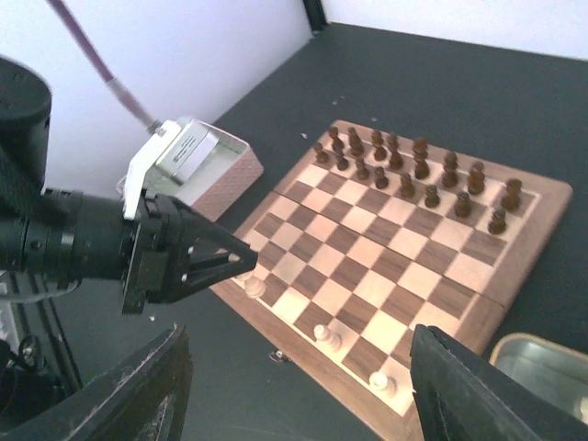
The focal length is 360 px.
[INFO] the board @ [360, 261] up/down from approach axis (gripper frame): 0.124 m down
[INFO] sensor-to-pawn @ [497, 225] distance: 0.324 m
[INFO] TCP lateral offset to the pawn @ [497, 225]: 0.181 m to the right
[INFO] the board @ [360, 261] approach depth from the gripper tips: 0.241 m
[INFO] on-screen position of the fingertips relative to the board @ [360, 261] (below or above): below
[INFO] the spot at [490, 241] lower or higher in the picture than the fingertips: higher
